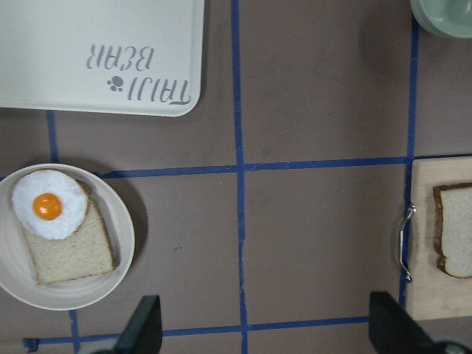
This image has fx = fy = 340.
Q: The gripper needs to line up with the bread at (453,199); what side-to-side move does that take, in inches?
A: right 11
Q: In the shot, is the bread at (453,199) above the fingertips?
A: yes
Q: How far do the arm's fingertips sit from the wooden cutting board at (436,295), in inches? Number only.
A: 18
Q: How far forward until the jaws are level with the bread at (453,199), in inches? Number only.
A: 12
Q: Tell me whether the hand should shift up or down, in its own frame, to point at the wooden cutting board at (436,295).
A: down
